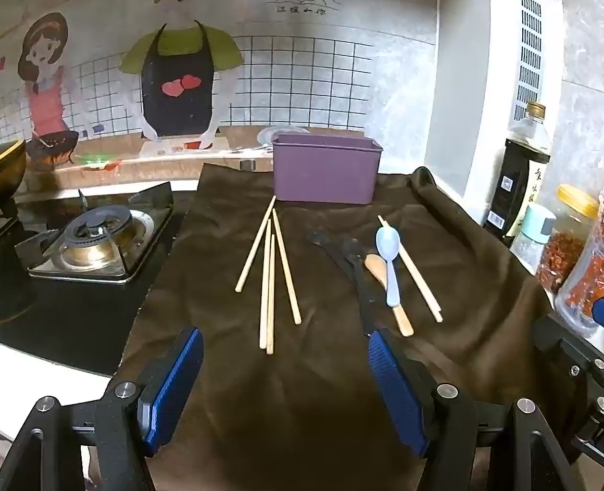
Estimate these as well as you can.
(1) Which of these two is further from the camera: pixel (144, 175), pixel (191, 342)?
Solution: pixel (144, 175)
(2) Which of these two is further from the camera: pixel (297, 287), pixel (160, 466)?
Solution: pixel (297, 287)
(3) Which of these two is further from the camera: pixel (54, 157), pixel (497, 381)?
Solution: pixel (54, 157)
